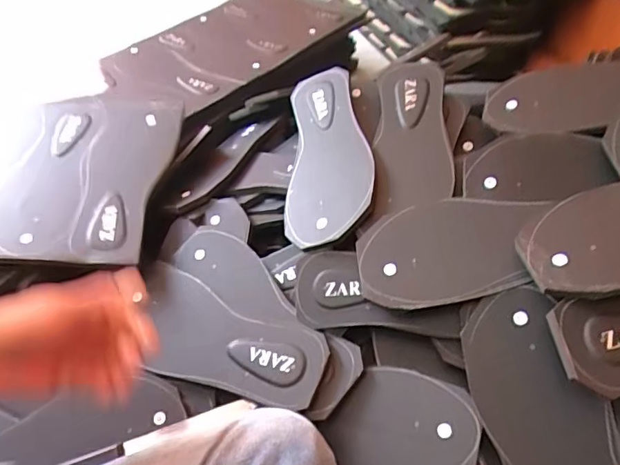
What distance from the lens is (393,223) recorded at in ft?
1.574

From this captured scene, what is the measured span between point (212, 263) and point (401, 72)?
1.022ft

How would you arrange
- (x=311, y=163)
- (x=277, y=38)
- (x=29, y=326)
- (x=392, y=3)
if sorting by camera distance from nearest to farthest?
1. (x=29, y=326)
2. (x=311, y=163)
3. (x=277, y=38)
4. (x=392, y=3)

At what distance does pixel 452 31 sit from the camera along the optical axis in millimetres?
895

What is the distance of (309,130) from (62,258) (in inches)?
11.94

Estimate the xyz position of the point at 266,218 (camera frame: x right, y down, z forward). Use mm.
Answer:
(-52, -17, 592)

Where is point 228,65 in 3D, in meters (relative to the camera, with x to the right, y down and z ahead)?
(-0.147, -0.300, 0.898)

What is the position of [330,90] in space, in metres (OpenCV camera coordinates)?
(0.024, -0.167, 0.587)

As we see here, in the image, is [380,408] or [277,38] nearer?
[380,408]

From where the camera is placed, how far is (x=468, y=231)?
455 millimetres

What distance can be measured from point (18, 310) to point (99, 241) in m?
0.197

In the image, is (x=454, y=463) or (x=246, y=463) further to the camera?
(x=454, y=463)

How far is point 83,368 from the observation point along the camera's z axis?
361 millimetres

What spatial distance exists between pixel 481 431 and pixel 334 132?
0.336 m

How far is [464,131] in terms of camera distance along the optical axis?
0.572 meters

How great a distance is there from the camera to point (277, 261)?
560 millimetres

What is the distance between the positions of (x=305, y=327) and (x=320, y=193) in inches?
5.65

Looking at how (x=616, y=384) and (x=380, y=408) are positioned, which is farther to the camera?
(x=380, y=408)

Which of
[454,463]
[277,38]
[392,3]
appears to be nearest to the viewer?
[454,463]

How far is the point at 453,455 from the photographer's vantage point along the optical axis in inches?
16.20

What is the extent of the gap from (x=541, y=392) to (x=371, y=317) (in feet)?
0.505

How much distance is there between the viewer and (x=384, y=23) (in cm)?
105.8

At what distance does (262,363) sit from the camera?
47.1cm
